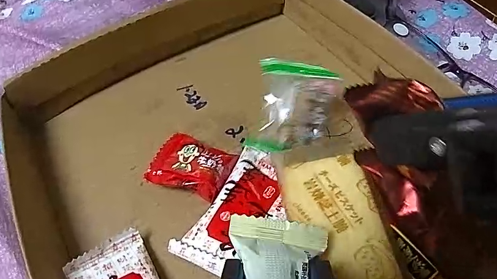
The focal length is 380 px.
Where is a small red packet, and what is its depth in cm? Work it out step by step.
Position in the image: (186, 163)
Opposite edges: (182, 188), (200, 142)
Size in the image = sqrt((200 - 182)^2 + (188 - 142)^2) = 49 px
Real size: about 2.4 cm
Depth = focal length * real size / size in the image = 380 * 2.4 / 49 = 18.6 cm
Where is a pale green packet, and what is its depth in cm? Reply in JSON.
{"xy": [274, 251], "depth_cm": 11.8}
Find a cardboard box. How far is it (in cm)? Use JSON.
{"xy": [84, 119], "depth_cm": 20.5}
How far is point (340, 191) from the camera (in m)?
0.15
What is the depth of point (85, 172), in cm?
18.5
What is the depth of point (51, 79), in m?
0.19
